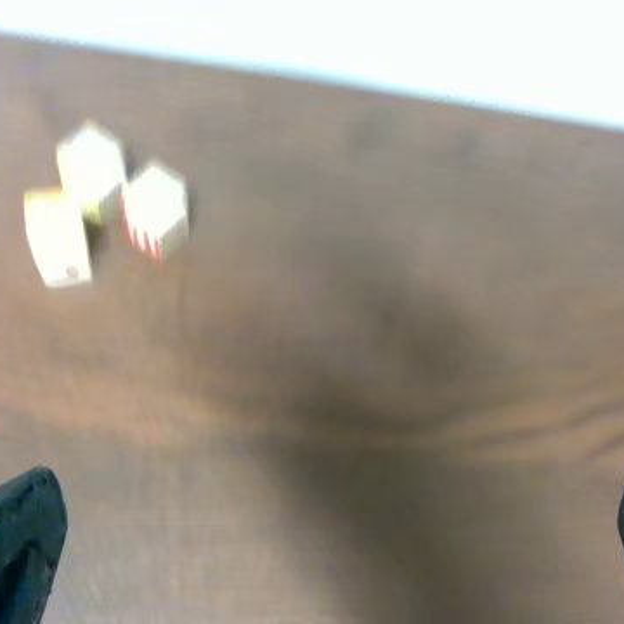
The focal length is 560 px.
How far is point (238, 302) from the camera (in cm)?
38.3
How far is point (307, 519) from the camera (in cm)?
31.9
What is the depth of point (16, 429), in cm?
31.5
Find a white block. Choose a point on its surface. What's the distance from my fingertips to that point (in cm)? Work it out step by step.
Where the fingertips would meet: pixel (330, 516), depth ≈ 9.5 cm
White block: pixel (52, 215), depth ≈ 36.2 cm
Ahead = object depth - fingertip depth = 36.2 - 9.5 = 26.7 cm
Right of the fingertips ≈ -18.0 cm
Down from the fingertips ≈ -9.6 cm
Distance = √(ahead² + right² + down²) = √(26.7² + (-18.0)² + (-9.6)²) = 33.6 cm
